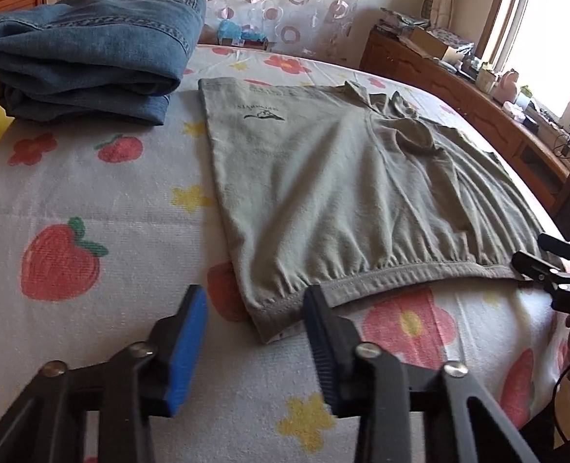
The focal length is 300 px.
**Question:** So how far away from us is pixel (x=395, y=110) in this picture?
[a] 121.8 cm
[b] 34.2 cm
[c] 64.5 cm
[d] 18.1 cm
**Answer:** [b] 34.2 cm

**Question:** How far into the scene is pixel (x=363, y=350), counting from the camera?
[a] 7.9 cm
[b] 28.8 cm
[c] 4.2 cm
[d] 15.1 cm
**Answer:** [a] 7.9 cm

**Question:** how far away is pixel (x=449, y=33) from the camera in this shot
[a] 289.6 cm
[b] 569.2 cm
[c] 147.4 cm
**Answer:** [c] 147.4 cm

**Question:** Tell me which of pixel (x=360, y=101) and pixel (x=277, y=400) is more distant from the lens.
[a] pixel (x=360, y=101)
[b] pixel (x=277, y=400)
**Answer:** [a] pixel (x=360, y=101)

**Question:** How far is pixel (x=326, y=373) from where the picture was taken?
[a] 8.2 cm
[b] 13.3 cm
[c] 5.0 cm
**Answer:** [a] 8.2 cm

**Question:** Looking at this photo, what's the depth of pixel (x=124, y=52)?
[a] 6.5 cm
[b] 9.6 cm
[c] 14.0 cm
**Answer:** [c] 14.0 cm

